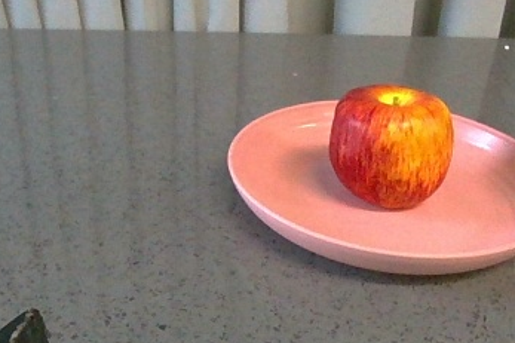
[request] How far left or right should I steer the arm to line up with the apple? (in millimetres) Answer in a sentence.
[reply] Relative to the jaws, the side-to-side position of the apple is 77 millimeters to the right.
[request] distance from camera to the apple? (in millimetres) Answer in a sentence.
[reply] The range from the camera to the apple is 317 millimeters.
